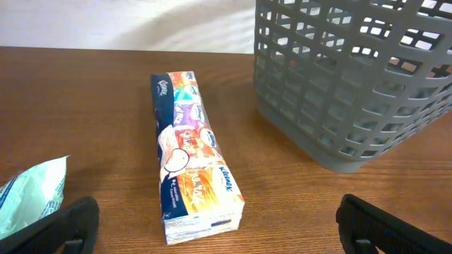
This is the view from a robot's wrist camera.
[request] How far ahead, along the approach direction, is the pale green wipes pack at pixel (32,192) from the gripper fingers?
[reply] 3.7 inches
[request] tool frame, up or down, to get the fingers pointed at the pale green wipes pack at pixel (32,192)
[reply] Down
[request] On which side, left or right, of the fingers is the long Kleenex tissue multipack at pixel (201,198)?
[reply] Left
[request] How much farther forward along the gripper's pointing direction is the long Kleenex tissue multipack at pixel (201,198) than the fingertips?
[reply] 3.4 inches
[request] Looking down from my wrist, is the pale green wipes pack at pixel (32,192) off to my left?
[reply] Yes
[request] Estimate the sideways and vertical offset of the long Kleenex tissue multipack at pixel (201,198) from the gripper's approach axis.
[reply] 0.9 inches to the left, 3.0 inches down
